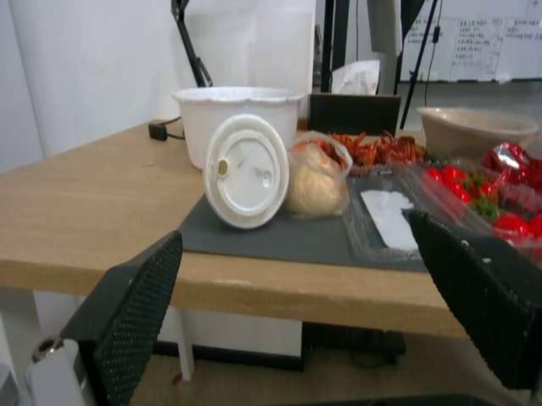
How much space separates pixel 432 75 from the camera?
240.2 cm

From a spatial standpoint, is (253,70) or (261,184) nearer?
(261,184)

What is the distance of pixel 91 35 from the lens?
802 mm

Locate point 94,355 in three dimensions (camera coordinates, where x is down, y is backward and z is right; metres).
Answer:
(0.027, -0.067, -0.044)

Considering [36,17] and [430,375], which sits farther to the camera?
[430,375]

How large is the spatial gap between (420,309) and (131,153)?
1.736ft

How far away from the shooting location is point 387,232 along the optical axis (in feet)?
0.908

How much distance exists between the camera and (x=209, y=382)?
102.3 cm

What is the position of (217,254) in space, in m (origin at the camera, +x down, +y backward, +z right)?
(0.031, -0.248, -0.050)

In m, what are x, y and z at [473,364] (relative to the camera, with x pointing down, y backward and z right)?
(0.474, -1.118, 0.813)

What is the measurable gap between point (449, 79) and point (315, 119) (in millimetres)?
2338

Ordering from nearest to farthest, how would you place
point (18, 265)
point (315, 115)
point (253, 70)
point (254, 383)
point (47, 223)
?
point (18, 265), point (47, 223), point (315, 115), point (253, 70), point (254, 383)

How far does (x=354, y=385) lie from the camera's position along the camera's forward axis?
3.368 ft

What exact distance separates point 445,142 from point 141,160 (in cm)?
52.1

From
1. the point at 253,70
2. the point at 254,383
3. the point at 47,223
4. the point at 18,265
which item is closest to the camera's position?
the point at 18,265

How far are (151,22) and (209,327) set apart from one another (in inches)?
31.63

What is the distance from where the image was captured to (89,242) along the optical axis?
0.260m

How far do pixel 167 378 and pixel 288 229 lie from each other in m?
0.967

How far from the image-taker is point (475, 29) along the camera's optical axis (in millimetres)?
2274

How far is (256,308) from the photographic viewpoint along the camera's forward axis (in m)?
0.218

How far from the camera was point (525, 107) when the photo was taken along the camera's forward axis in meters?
2.616

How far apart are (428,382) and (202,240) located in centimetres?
112.9

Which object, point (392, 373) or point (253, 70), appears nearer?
point (253, 70)
